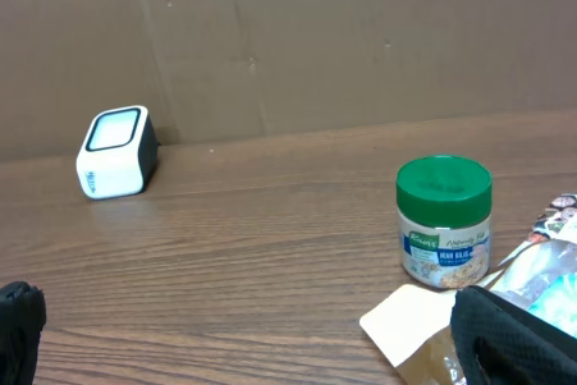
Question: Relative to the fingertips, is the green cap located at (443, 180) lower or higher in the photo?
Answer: higher

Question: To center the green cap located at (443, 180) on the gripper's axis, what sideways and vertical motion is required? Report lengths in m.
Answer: 0.134 m to the right; 0.071 m down

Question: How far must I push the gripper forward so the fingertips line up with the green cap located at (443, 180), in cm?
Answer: approximately 19.3 cm

